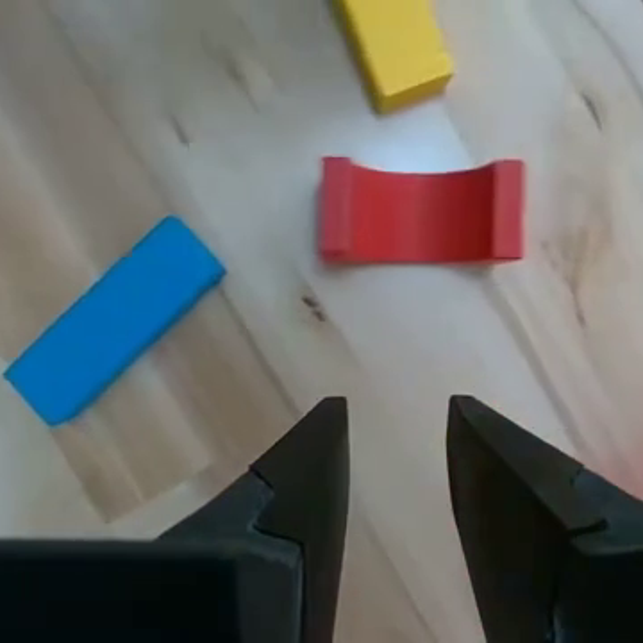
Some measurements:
The blue block at (x=115, y=320): how wide?
A) 1.4 cm B) 0.8 cm C) 2.7 cm
C)
What's the span of the blue block at (x=115, y=320) along its longest direction?
A) 11.5 cm B) 7.6 cm C) 17.3 cm
B)
Give me the range from the camera to the red block at (x=418, y=208).
A) 19.0 cm B) 6.8 cm C) 13.5 cm D) 9.6 cm
A)
